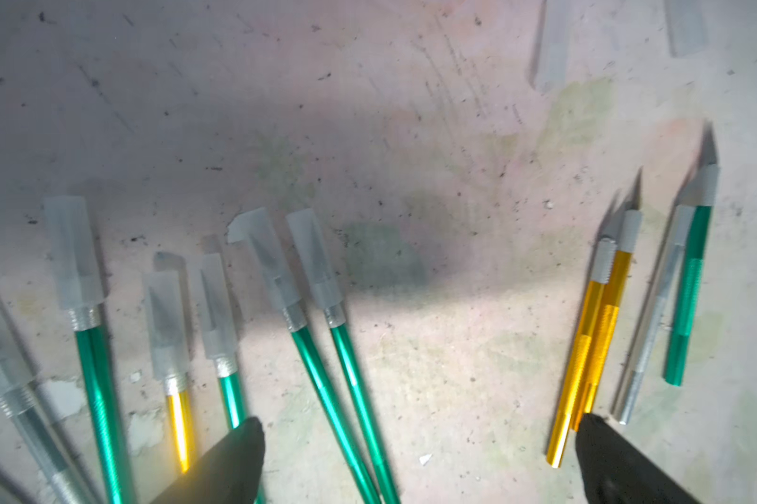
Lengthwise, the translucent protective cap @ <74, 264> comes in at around 1.6in.
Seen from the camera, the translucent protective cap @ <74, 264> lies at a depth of 4.8in.
